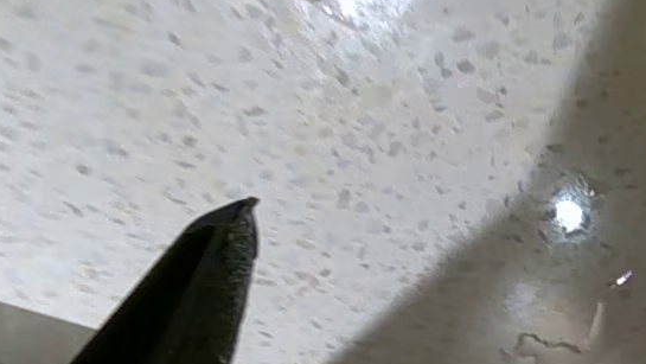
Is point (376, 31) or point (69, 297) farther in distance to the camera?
point (69, 297)

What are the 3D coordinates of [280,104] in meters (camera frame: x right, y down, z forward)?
(-0.009, -0.018, 0.190)

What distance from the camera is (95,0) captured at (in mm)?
179

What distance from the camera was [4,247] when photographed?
0.737ft

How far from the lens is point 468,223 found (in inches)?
8.08

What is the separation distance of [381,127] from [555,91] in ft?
0.138

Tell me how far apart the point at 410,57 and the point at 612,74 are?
46 mm

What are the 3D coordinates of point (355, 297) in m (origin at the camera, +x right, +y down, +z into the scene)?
(0.010, 0.033, 0.225)

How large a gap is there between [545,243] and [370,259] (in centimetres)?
4.9

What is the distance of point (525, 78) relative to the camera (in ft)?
0.587

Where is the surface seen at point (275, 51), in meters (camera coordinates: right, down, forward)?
(-0.010, -0.029, 0.182)

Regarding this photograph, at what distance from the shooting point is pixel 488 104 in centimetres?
18.4

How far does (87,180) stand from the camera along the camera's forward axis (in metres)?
0.209

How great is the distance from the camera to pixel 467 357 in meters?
0.236

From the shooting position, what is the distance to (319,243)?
0.215 metres

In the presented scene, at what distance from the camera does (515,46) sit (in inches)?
6.86

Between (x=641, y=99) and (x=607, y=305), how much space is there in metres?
0.069

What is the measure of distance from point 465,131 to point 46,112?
0.099m

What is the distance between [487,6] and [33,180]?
121 mm
